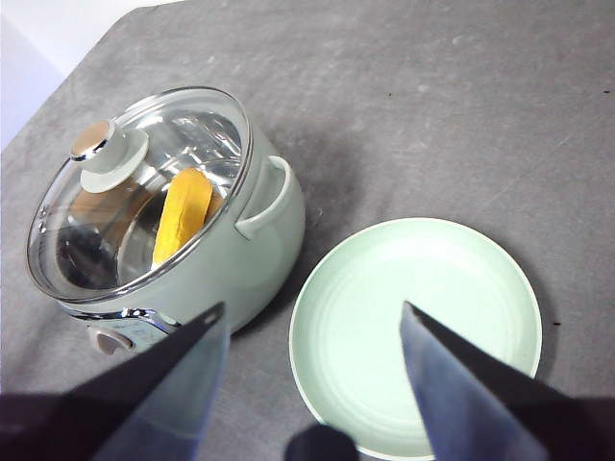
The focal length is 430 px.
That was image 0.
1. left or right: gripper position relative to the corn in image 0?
Right.
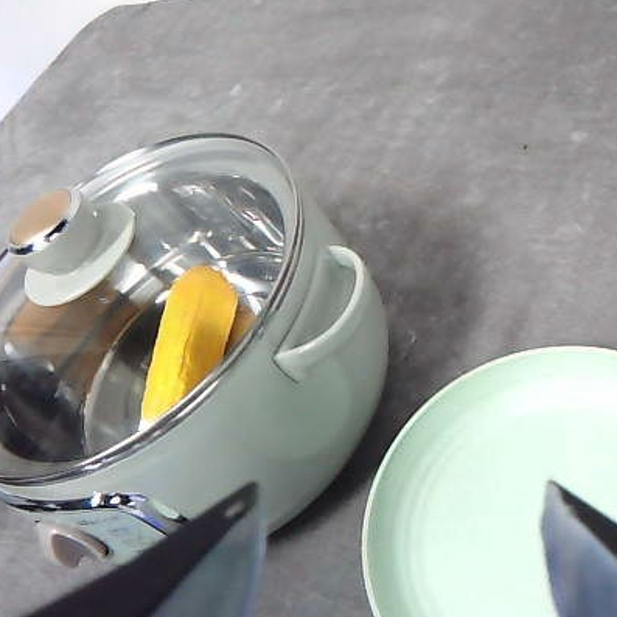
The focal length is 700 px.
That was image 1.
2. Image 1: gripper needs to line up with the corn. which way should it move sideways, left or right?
Left.
